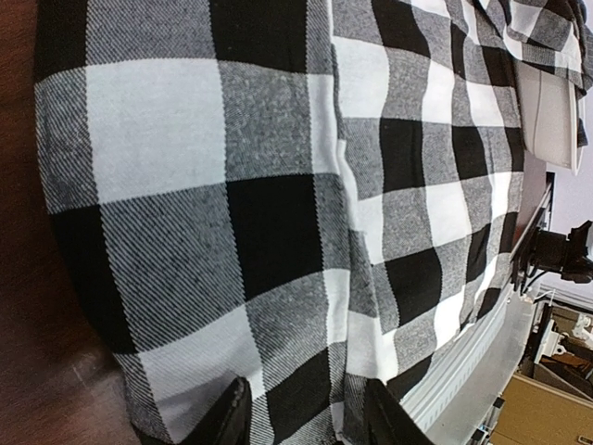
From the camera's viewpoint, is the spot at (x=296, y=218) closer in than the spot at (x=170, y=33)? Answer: no
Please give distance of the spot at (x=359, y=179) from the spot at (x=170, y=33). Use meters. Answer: 0.103 meters
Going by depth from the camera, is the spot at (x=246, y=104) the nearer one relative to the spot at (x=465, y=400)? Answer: yes
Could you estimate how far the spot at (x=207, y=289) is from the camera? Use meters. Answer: 0.087 meters
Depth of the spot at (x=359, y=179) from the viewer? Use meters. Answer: 0.145 meters
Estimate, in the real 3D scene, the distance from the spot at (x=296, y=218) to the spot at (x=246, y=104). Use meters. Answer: 0.045 meters
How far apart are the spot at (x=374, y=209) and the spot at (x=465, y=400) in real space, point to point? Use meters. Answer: 0.417 meters
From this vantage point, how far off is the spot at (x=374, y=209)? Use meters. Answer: 0.155 meters
